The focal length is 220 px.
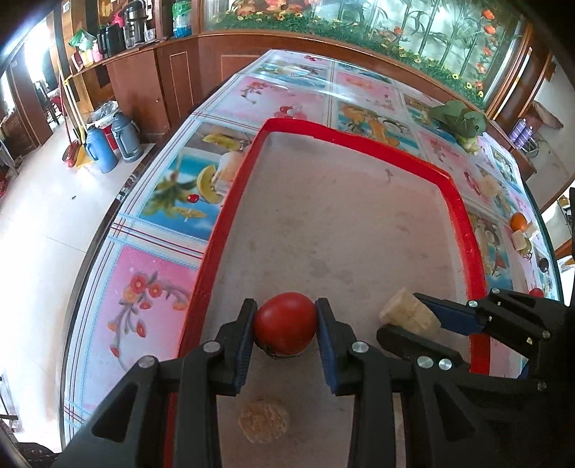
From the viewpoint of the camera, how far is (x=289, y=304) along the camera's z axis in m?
0.103

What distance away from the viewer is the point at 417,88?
0.795 m

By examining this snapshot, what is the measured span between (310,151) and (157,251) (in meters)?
0.156

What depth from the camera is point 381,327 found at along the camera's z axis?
0.117 m

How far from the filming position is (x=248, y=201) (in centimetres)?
15.9

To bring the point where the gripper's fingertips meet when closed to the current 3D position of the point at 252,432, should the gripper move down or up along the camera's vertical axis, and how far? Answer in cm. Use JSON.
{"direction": "down", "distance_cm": 5.4}

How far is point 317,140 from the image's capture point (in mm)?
184

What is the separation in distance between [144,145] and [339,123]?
59.74 inches

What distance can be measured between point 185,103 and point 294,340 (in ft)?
4.750

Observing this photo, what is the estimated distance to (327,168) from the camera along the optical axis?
18.7 centimetres

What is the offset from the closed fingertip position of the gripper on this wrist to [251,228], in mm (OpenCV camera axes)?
(-22, -48, 20)

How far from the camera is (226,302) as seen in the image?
0.125 meters

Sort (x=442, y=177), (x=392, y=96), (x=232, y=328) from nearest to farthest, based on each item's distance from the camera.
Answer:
(x=232, y=328) < (x=442, y=177) < (x=392, y=96)

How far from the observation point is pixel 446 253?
16.4 centimetres

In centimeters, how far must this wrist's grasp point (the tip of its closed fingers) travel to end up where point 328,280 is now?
3.3

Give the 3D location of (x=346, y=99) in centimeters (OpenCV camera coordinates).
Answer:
(9.7, -22.9, 27.7)

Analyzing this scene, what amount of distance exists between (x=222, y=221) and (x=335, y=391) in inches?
4.07

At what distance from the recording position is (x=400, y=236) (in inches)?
6.47

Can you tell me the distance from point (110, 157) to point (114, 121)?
0.259 m

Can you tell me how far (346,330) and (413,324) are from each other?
0.051 metres

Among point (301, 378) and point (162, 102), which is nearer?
point (301, 378)

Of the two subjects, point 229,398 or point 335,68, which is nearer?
point 229,398

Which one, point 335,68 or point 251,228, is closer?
point 251,228

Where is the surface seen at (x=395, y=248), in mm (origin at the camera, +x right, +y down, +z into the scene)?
(87, 1, 158)

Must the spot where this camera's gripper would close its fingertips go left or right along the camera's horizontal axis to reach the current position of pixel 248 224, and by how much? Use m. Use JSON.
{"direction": "left", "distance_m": 0.025}

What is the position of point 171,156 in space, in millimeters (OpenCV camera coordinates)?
(-99, -80, 164)

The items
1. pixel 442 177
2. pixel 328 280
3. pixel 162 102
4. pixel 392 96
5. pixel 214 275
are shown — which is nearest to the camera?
pixel 214 275
